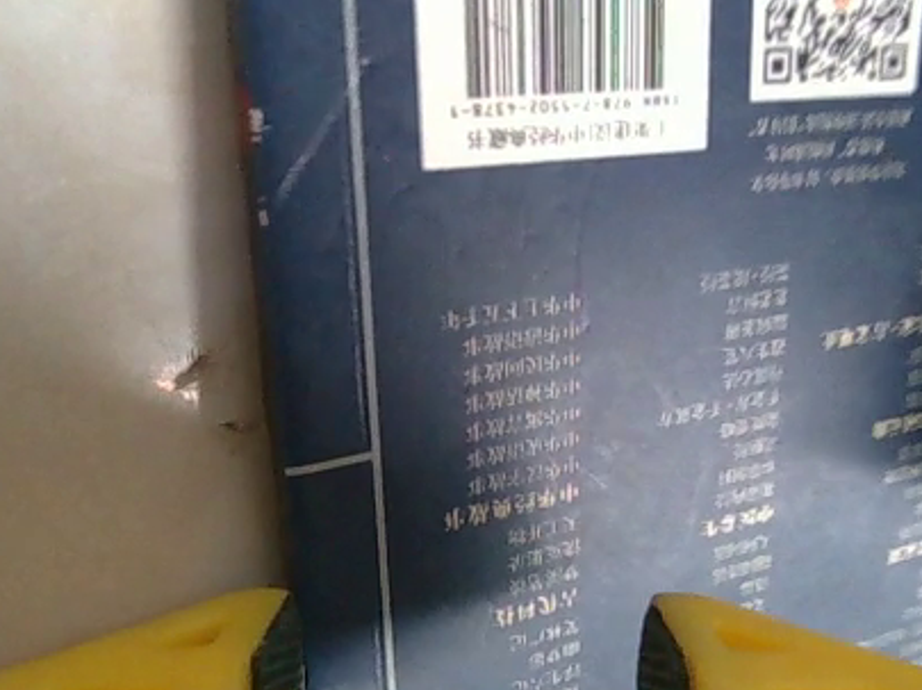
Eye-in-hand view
The dark blue book @ (709, 395) is where the barcode @ (561, 3) has to end up. Which way does it move, left or right? Right.
Which way, up or down in the image, would the dark blue book @ (709, 395) have to slide to end up at the barcode @ (561, 3)? Up.
